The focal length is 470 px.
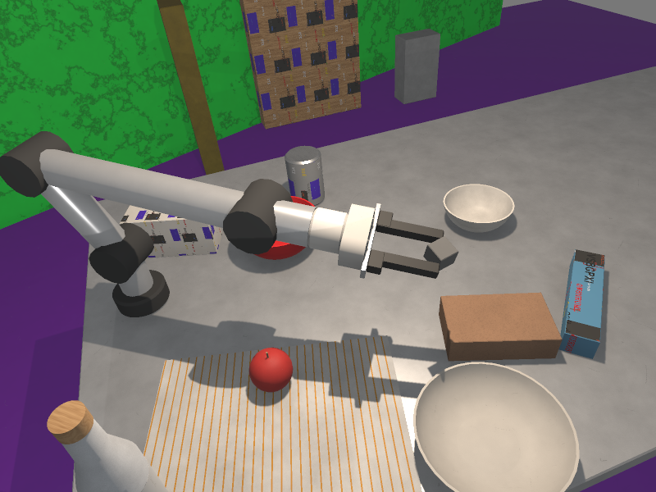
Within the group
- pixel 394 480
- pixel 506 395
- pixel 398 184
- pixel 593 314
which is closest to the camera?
pixel 394 480

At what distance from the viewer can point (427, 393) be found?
598 mm

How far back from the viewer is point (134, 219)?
0.86 meters

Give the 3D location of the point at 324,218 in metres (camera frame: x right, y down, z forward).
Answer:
(-0.004, -0.033, 0.566)

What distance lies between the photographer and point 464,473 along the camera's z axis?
547 millimetres

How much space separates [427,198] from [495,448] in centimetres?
54.5

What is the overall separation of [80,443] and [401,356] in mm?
431

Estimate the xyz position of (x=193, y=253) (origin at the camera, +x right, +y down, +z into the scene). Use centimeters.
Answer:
(-25.9, 1.5, 90.2)

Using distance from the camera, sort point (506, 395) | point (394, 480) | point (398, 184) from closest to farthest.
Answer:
point (394, 480) < point (506, 395) < point (398, 184)

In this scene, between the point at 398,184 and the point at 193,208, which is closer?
the point at 193,208

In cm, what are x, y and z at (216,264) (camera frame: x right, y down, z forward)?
(-20.9, 3.4, 87.8)

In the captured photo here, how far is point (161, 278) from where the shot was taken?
2.647ft

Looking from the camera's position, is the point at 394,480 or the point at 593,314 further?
the point at 593,314

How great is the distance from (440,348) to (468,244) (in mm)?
248

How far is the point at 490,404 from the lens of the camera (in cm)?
61.0

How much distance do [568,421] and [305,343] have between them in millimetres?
362

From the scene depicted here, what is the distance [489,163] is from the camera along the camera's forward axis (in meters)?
1.08

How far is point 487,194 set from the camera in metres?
0.93

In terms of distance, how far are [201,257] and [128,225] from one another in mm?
175

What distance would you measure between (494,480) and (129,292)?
599mm

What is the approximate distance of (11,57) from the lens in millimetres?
2353

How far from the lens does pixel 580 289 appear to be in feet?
2.33

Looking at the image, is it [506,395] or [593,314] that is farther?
[593,314]
